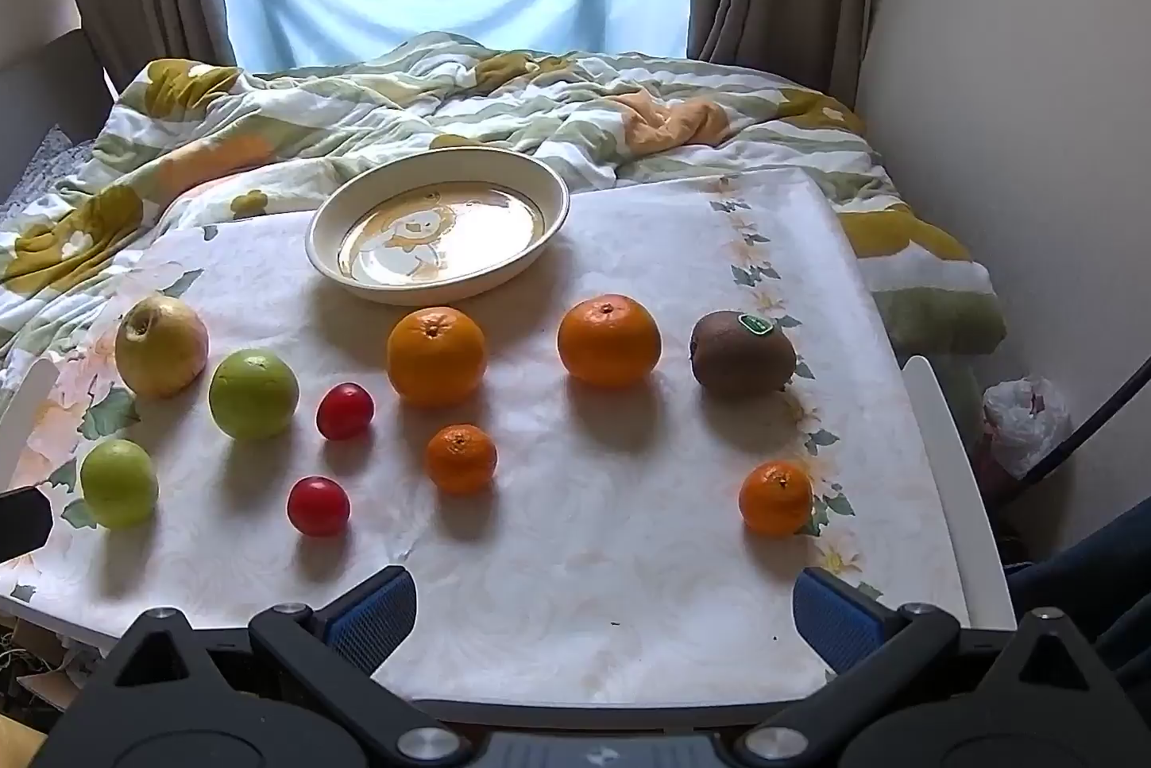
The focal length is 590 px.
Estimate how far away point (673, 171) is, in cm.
85.6
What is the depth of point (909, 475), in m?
0.296
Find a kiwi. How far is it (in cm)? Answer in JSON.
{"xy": [739, 353], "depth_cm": 31.4}
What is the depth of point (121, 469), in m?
0.246
